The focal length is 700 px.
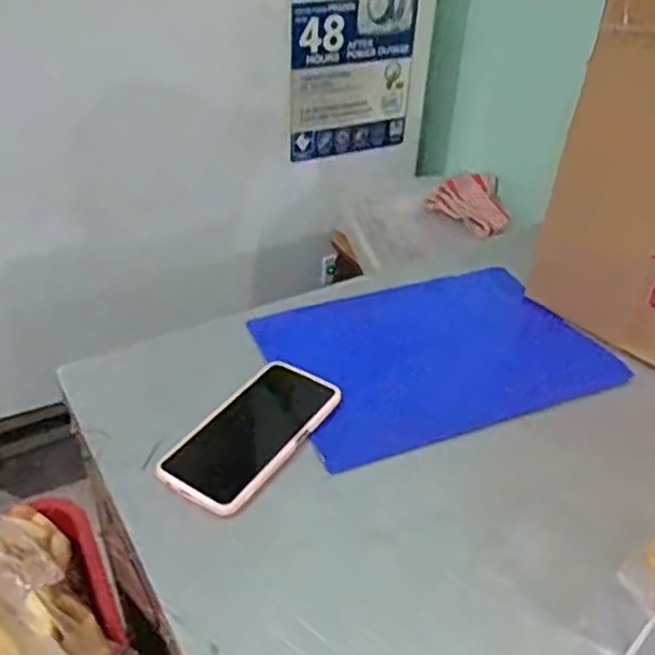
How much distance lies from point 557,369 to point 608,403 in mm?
60

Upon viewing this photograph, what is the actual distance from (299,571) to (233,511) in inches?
2.83

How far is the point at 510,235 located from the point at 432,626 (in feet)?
2.395

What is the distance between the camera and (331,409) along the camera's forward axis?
2.105ft

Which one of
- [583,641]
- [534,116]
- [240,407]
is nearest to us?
[583,641]

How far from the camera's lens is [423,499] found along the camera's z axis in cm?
58.0

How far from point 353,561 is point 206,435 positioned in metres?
0.169

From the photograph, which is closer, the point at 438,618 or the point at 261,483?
the point at 438,618

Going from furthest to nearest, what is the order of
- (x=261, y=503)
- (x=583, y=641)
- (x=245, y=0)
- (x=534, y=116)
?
(x=534, y=116) > (x=245, y=0) > (x=261, y=503) > (x=583, y=641)

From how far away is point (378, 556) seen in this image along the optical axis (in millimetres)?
538

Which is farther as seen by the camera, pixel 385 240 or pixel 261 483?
pixel 385 240

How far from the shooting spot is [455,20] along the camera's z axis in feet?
4.131

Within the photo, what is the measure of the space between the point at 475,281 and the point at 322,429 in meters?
0.292

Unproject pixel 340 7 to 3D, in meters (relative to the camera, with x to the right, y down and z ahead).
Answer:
(0.020, -0.502, 1.095)

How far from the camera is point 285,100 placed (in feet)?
3.749

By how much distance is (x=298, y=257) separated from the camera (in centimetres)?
127.9

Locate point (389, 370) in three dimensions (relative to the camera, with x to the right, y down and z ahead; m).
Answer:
(0.060, 0.042, 0.680)

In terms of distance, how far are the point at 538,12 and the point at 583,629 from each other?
1.052 meters

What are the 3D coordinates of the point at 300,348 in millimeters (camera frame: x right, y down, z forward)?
(-27, 22, 705)

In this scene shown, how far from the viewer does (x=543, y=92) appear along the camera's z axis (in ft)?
4.129

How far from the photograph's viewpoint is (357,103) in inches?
47.54

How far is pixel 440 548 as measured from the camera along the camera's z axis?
0.545 metres

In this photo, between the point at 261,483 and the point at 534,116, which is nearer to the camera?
the point at 261,483
